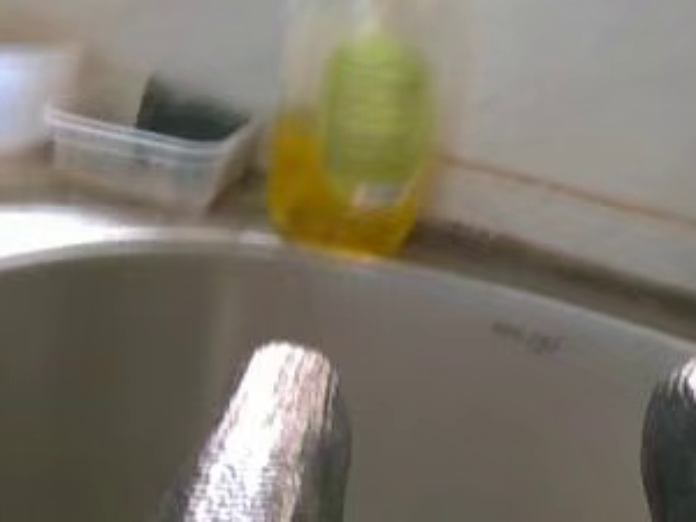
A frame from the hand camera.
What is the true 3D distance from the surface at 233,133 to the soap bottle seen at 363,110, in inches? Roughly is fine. 3
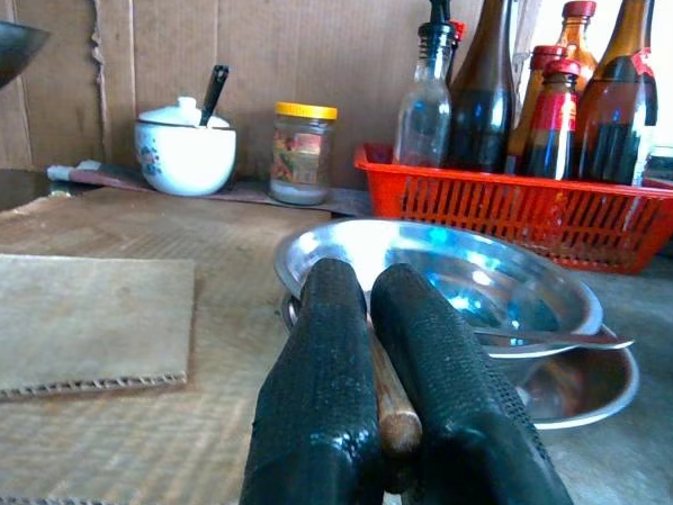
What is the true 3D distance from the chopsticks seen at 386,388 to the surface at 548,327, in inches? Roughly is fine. 7
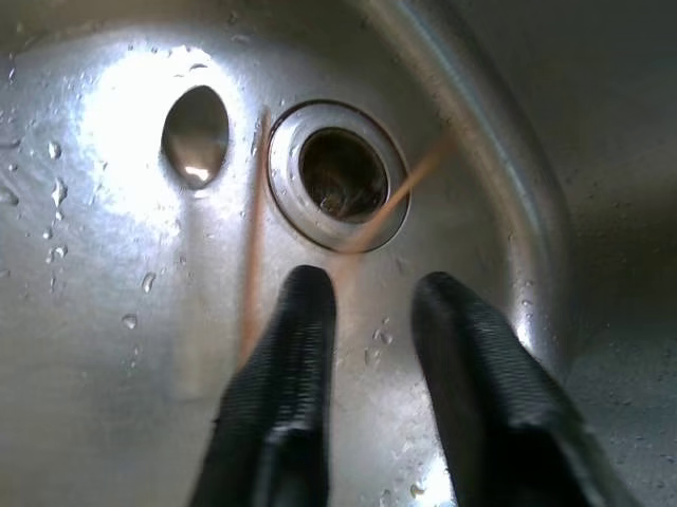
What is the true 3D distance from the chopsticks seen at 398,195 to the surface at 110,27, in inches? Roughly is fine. 7
